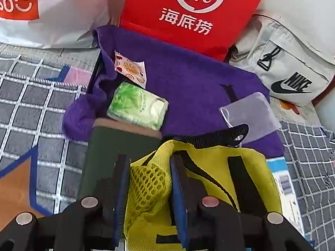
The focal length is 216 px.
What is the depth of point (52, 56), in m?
0.33
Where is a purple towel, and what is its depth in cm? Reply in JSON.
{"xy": [187, 80], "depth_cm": 39.8}
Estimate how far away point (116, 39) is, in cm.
37.0
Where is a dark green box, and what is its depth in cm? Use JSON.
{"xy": [106, 154], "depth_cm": 20.8}
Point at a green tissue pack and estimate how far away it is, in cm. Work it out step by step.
Pixel: (138, 105)
Edge pixels: (112, 98), (164, 115)
Size in the image = sqrt((164 - 112)^2 + (115 - 98)^2) = 55 px
Physical size: about 7.6 cm
Depth = focal length * physical size / size in the image = 216 * 7.6 / 55 = 29.8 cm
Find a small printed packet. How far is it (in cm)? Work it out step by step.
Pixel: (131, 70)
Edge pixels: (115, 58), (146, 77)
Size in the image = sqrt((146 - 115)^2 + (77 - 58)^2) = 36 px
Physical size: about 6.2 cm
Depth = focal length * physical size / size in the image = 216 * 6.2 / 36 = 37.2 cm
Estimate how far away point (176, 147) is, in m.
0.13
